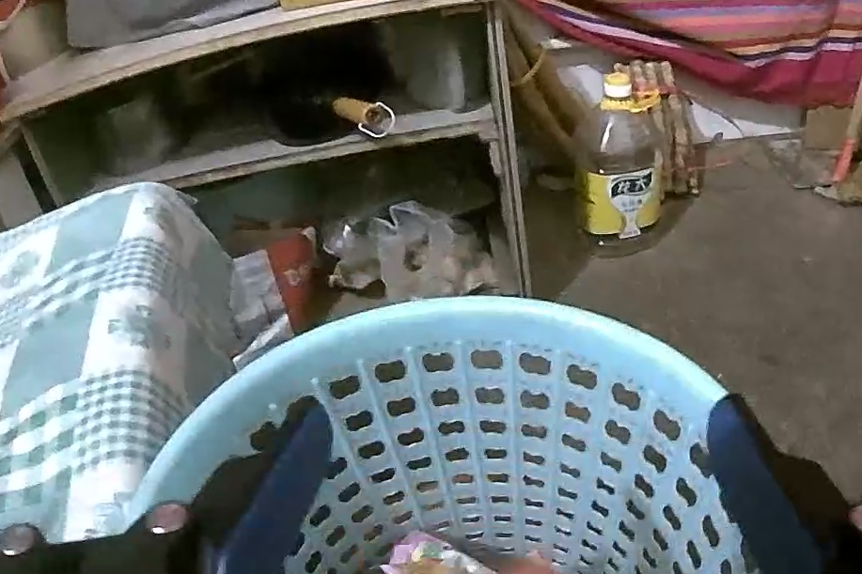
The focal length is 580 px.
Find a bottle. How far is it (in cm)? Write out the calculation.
Location: (616, 141)
Endpoints: (618, 72), (618, 252)
Span in the image = 252 - 72 = 180 px
Real span ≈ 33.1 cm
Distance = focal length * real span / span in the image = 580 * 33.1 / 180 = 106.7 cm
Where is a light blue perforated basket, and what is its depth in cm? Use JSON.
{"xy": [491, 421], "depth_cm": 28.9}
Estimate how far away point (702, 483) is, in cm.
21.6
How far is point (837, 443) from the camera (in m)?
0.71
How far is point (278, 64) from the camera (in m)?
0.91
